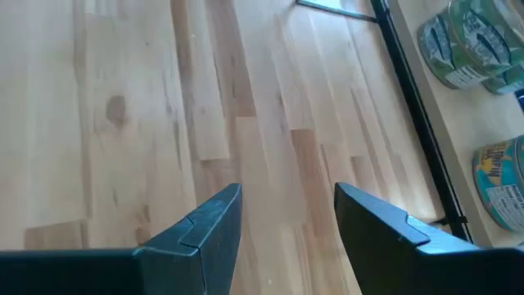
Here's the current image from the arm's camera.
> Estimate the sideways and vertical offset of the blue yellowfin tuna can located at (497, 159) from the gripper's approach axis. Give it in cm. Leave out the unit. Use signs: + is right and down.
(19.0, 3.4)
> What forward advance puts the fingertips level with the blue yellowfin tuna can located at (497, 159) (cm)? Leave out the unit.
11.6
